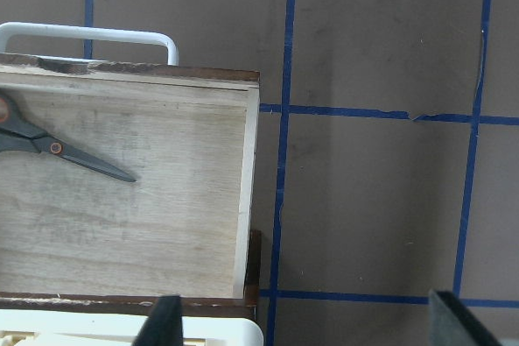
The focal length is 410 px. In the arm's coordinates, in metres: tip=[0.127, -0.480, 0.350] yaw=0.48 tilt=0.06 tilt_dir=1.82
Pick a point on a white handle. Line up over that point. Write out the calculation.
White handle: pixel (4, 30)
Where the gripper would land: (280, 188)
Offset right in the image ~ -0.243 m
Offset up in the image ~ 0.164 m
Image right, in the arm's axes = (cos(yaw), sin(yaw)) = (cos(0.48), sin(0.48)) = (0.887, 0.462)
Image up, in the arm's axes = (-sin(yaw), cos(yaw)) = (-0.462, 0.887)
Move = offset right * image right + offset up * image up = -0.243 * (0.887, 0.462) + 0.164 * (-0.462, 0.887) = (-0.291, 0.033) m
Goal = tip + move = (0.127, -0.480) + (-0.291, 0.033) = (-0.164, -0.447) m
Length of the move = sqrt((-0.291)**2 + 0.033**2) = 0.293 m
Lined up to begin with (within 0.02 m)? 0.293 >= 0.02, so no
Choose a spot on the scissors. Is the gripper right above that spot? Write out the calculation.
Scissors: pixel (12, 134)
Where the gripper would land: (280, 188)
Offset right in the image ~ -0.256 m
Offset up in the image ~ 0.073 m
Image right, in the arm's axes = (cos(yaw), sin(yaw)) = (cos(0.48), sin(0.48)) = (0.887, 0.462)
Image up, in the arm's axes = (-sin(yaw), cos(yaw)) = (-0.462, 0.887)
Move = offset right * image right + offset up * image up = -0.256 * (0.887, 0.462) + 0.073 * (-0.462, 0.887) = (-0.261, -0.054) m
Goal = tip + move = (0.127, -0.480) + (-0.261, -0.054) = (-0.134, -0.534) m
Length of the move = sqrt((-0.261)**2 + (-0.054)**2) = 0.267 m
Lined up (within 0.02 m)? 0.267 >= 0.02, so no
